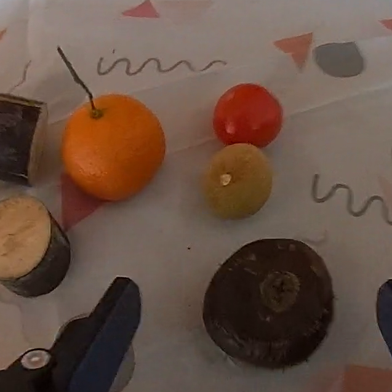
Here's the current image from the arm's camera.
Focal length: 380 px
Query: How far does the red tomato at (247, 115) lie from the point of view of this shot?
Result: 0.15 m
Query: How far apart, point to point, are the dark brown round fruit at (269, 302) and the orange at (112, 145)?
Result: 0.07 m
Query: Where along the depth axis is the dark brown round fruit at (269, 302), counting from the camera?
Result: 0.11 m
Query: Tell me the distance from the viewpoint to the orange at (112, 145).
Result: 0.13 m
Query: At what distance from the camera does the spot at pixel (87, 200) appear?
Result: 0.15 m
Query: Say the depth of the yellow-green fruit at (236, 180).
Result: 0.13 m
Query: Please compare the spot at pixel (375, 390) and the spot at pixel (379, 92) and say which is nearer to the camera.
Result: the spot at pixel (375, 390)
